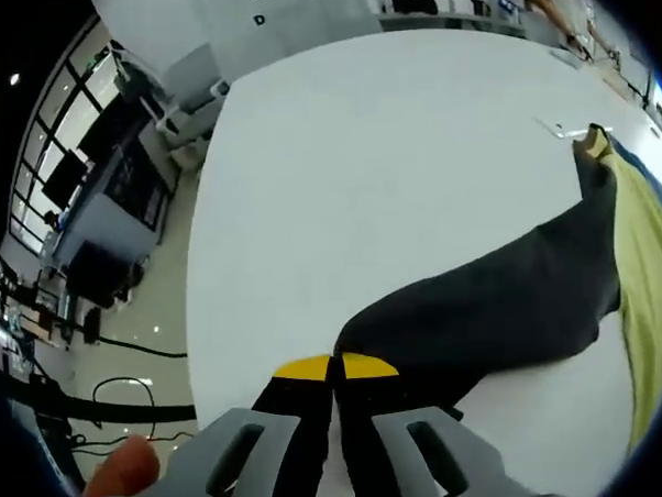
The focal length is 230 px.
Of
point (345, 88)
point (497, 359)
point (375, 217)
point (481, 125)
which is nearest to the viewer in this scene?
point (497, 359)

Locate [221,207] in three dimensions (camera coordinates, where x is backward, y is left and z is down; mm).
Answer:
(-240, 123, -46)

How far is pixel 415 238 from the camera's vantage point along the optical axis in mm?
165

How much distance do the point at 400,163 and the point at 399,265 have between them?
102 millimetres

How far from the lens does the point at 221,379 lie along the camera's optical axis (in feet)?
0.49

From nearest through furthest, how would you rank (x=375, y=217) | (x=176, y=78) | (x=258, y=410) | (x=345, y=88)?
(x=258, y=410) < (x=375, y=217) < (x=345, y=88) < (x=176, y=78)

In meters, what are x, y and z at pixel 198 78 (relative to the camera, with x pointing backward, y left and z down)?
(-1.172, 0.983, -1.255)

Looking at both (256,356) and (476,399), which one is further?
(256,356)

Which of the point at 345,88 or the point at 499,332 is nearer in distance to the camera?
the point at 499,332

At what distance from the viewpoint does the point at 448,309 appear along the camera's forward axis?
118 millimetres

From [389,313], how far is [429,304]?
0.02 m

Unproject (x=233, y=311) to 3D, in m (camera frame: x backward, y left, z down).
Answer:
(-0.176, 0.080, 0.052)

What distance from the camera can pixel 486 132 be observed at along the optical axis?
0.643 ft

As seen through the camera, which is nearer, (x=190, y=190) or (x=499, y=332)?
(x=499, y=332)

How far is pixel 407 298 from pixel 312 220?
0.10 m

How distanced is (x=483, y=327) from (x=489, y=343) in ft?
0.04

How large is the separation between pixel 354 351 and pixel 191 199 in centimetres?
190.5

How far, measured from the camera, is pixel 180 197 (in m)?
1.68

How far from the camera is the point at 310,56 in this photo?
0.47m

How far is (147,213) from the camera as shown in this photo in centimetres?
134.3

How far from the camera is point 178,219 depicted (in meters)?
1.54

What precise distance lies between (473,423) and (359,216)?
6.98 inches

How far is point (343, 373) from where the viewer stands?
0.09 metres
